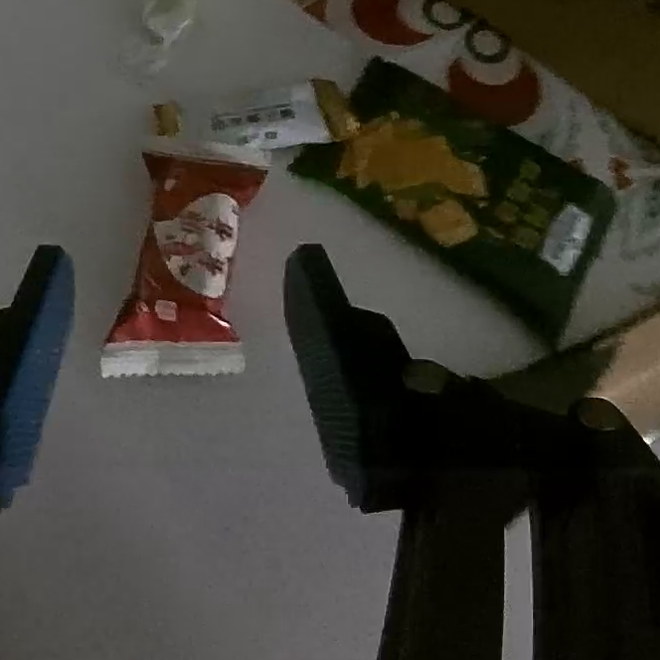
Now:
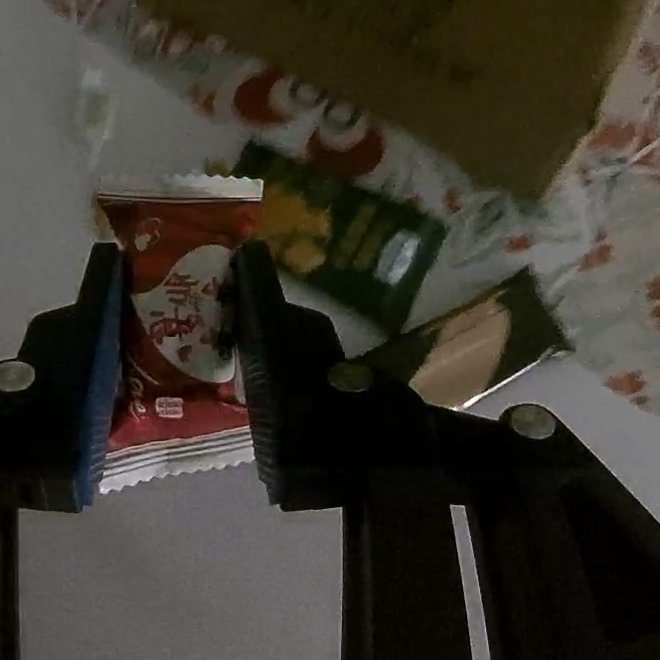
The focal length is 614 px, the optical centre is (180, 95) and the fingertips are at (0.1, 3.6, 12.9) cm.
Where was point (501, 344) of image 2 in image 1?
out of view
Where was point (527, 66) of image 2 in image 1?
out of view
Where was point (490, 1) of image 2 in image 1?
out of view
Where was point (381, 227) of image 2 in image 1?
[546, 194]
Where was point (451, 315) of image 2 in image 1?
[627, 326]
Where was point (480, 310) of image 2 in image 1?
[659, 323]
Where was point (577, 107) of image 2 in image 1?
out of view
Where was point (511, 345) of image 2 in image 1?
out of view
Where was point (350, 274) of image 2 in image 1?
[507, 253]
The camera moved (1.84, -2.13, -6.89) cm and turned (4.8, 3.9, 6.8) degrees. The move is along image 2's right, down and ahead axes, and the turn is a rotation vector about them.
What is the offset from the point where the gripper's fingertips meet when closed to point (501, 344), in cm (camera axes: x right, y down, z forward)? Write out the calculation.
In image 1: out of view, so can't triangulate
Estimated depth ≈ 17.8 cm
Right of the camera ≈ 11.1 cm
Down from the camera ≈ 8.6 cm
From the fingertips = (right, down, depth) - fingertips = (11.1, 8.6, 17.8) - (0.1, 3.6, 12.9) = (11.0, 5.0, 4.9) cm
Would closing now pinch that exact spot? no
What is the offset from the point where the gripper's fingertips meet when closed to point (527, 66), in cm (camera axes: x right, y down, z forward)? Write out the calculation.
In image 1: out of view, so can't triangulate
Estimated depth ≈ 17.9 cm
Right of the camera ≈ 11.4 cm
Down from the camera ≈ -1.0 cm
From the fingertips = (right, down, depth) - fingertips = (11.4, -1.0, 17.9) - (0.1, 3.6, 12.9) = (11.3, -4.6, 5.0) cm
Would closing now pinch that exact spot? no
